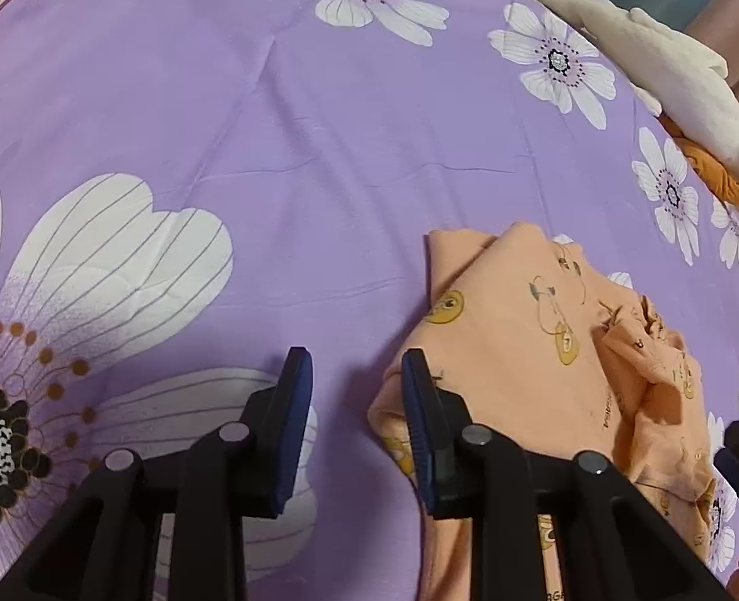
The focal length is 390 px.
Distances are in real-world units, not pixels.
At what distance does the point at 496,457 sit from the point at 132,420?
0.11 meters

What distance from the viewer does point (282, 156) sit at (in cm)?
18.4

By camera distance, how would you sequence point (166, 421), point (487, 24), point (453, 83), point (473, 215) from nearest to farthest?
1. point (166, 421)
2. point (473, 215)
3. point (453, 83)
4. point (487, 24)

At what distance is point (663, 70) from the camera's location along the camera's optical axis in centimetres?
48.4

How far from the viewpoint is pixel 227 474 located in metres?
0.07

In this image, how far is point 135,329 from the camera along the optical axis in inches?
4.74

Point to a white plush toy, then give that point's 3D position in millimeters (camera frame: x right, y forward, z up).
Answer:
(664, 59), at (568, 465, 435)

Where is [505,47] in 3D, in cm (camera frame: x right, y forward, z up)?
(19.1, 42.7, 34.2)

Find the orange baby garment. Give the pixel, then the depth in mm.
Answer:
(551, 355), 174 mm

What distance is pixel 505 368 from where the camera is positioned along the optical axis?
0.506 ft

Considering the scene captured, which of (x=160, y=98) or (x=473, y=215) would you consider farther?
(x=473, y=215)

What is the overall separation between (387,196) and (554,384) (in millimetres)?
130

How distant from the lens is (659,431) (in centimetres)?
16.5

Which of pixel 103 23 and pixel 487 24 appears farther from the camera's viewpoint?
pixel 487 24

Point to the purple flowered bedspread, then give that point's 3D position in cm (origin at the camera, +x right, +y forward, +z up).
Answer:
(235,102), at (-7.4, 18.5, 10.8)

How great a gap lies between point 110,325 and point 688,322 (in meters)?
0.54

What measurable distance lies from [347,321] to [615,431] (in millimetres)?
178

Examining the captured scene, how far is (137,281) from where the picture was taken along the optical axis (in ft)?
0.42

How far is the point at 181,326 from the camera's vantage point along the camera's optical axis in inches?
5.10

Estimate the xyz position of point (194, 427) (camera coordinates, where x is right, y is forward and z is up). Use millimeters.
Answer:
(-59, 118, -44)
